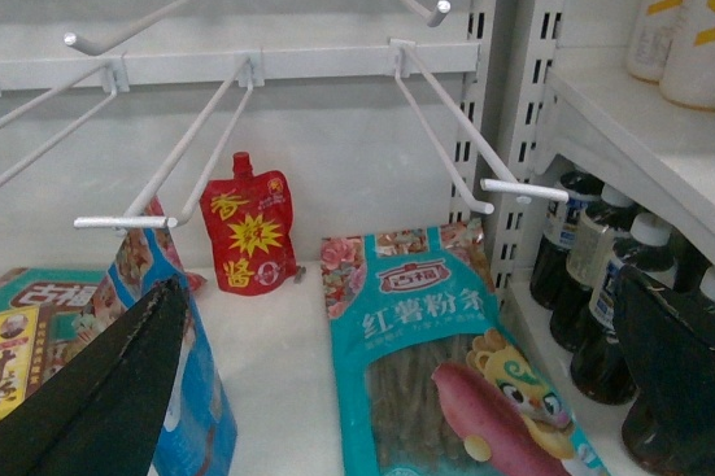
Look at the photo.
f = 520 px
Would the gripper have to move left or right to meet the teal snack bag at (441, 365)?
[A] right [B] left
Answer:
[A]
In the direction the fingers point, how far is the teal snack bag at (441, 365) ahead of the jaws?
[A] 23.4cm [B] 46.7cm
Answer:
[A]
